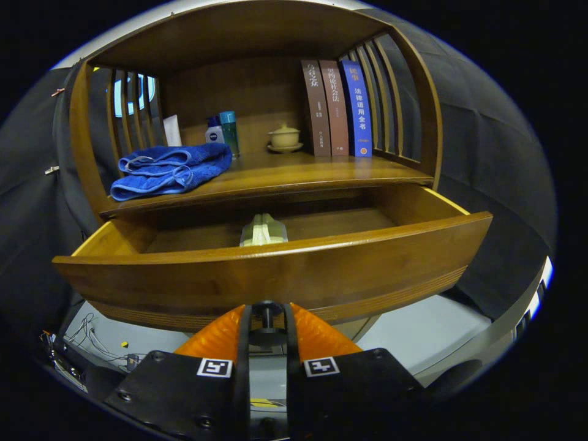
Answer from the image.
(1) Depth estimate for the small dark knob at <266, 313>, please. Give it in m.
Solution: Close to 0.124m.
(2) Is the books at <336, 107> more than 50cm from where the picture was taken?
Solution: Nope
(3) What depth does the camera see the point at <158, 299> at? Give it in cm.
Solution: That's 12.6cm.
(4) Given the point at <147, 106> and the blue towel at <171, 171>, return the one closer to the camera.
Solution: It's the blue towel at <171, 171>.
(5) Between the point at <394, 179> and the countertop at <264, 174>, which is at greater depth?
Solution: The countertop at <264, 174> is the farther one.
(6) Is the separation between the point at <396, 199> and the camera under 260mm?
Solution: Nope
